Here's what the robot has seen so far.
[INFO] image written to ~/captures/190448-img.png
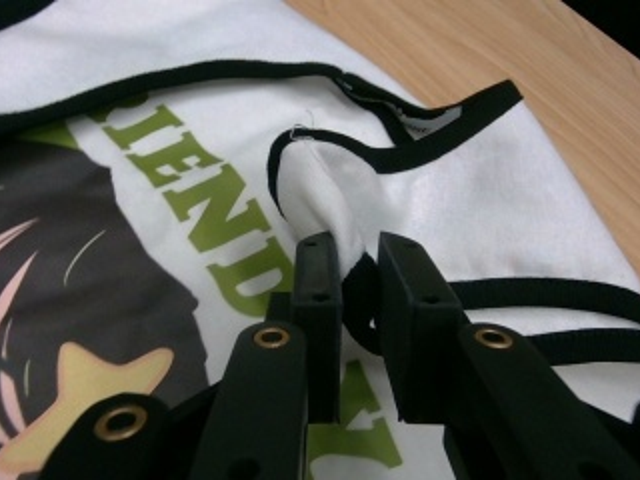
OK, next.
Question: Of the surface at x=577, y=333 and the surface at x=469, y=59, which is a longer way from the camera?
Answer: The surface at x=469, y=59.

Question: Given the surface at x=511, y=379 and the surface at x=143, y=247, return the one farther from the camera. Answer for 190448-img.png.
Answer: The surface at x=143, y=247.

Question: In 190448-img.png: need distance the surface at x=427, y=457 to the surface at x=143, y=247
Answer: 9.6 centimetres.

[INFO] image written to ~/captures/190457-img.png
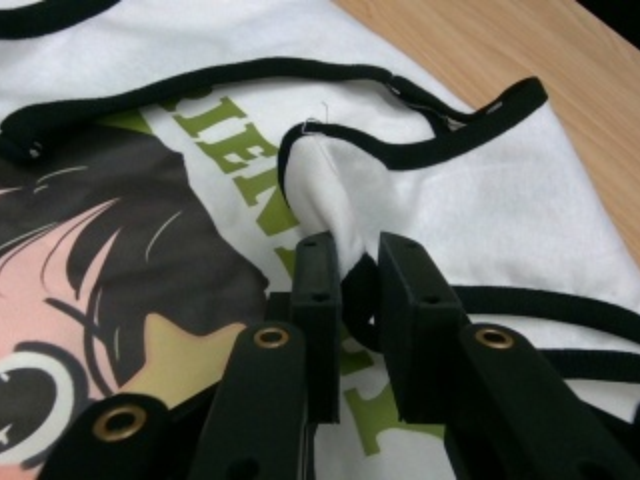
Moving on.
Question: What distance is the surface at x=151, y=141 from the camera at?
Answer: 14.0 centimetres.

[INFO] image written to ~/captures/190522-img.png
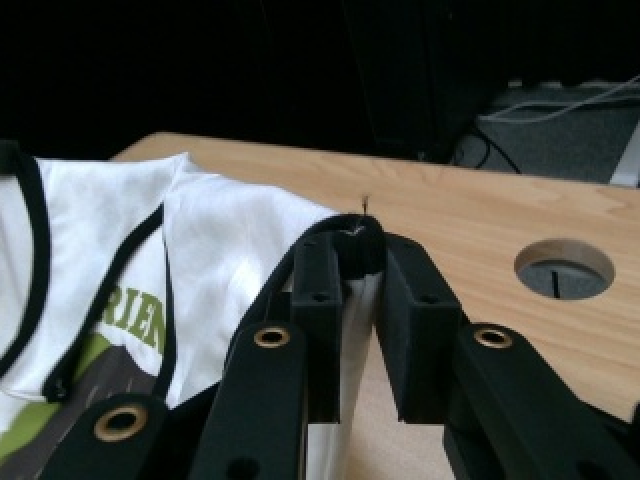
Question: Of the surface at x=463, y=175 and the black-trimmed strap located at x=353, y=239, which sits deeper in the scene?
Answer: The surface at x=463, y=175.

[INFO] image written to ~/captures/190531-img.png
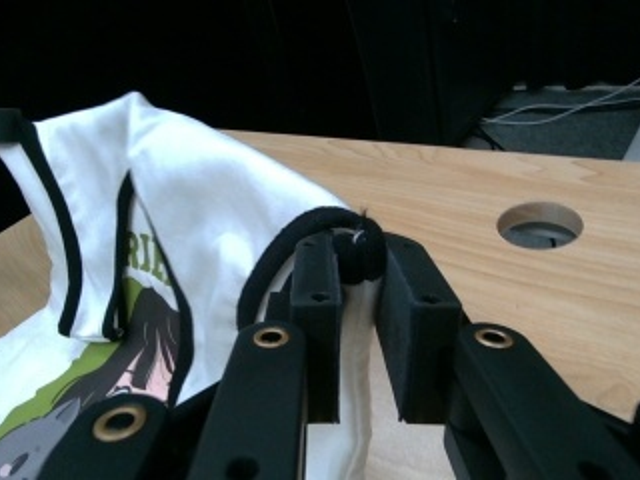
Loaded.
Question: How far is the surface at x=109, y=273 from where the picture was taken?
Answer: 28.6 centimetres.

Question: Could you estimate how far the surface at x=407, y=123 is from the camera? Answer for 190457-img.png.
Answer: 17.9 centimetres.

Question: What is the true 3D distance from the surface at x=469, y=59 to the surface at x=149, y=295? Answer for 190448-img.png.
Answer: 20.2 centimetres.

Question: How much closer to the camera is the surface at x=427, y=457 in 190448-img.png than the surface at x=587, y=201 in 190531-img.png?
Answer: 17.2 centimetres.

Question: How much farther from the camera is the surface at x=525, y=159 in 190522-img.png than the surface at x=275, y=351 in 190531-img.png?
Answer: 148.1 centimetres.

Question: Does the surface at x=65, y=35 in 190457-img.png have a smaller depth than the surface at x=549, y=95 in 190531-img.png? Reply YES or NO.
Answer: YES.

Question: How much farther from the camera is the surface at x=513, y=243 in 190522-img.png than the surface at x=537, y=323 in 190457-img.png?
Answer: 14.2 centimetres.

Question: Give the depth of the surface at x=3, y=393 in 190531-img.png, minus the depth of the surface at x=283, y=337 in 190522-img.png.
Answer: 21.9 centimetres.

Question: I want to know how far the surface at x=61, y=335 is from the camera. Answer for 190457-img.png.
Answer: 10.3 centimetres.

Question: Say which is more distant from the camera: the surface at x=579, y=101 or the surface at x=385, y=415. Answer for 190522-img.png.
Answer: The surface at x=579, y=101.

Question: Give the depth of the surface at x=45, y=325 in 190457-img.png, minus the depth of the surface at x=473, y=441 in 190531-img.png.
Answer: 3.2 centimetres.

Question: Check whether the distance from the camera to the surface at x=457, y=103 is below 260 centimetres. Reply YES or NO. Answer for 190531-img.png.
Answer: YES.

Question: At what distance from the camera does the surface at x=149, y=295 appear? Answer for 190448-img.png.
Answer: 11.6 centimetres.

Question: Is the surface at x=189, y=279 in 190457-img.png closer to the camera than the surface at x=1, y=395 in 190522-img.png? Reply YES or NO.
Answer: YES.

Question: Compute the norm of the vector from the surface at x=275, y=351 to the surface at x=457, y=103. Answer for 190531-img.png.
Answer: 170.3 centimetres.

